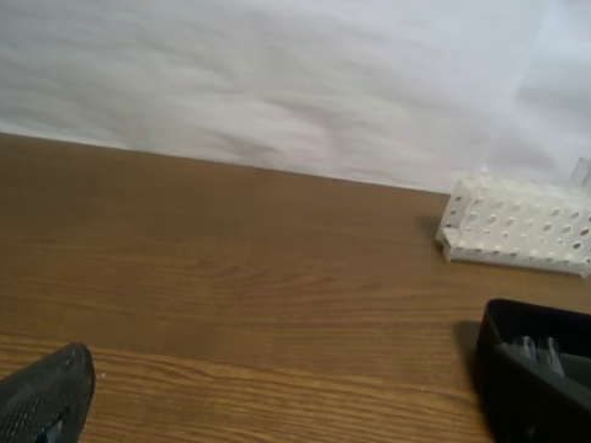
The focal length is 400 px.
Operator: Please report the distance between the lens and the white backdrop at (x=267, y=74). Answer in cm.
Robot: Approximately 56.4 cm.
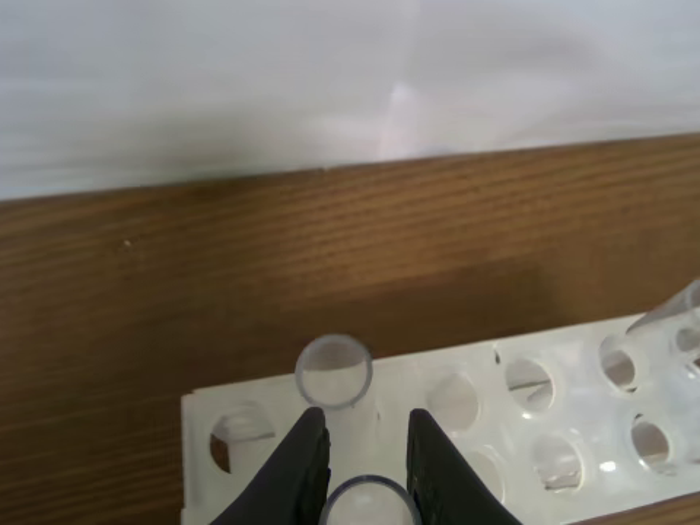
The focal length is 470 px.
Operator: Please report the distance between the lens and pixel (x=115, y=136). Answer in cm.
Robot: Approximately 24.0 cm.
